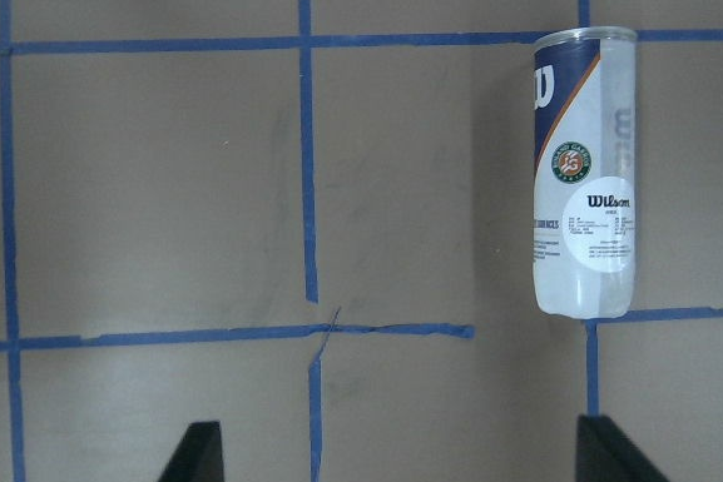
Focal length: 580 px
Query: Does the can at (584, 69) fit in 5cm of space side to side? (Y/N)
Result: N
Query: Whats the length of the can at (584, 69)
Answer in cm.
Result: I'd put the can at (584, 69) at 21.3cm.
